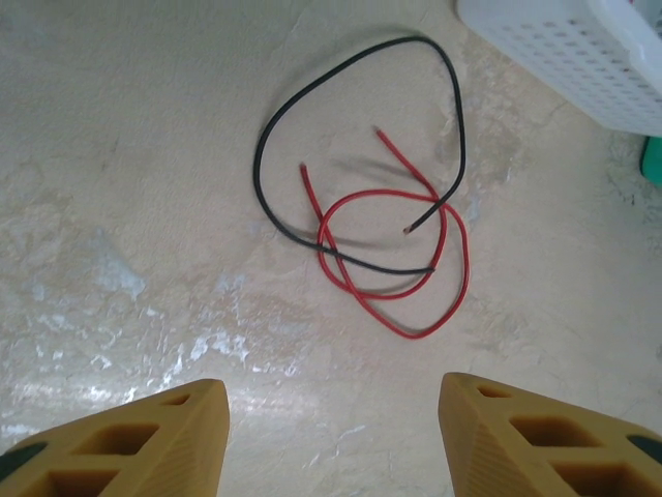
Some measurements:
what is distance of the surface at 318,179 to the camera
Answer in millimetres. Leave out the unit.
222
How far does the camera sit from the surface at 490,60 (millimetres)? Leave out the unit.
270
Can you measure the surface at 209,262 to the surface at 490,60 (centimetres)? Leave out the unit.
22.6
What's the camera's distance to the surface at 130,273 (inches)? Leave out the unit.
7.3
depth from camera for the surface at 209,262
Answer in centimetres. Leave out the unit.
20.1
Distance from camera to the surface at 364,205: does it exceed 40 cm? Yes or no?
no
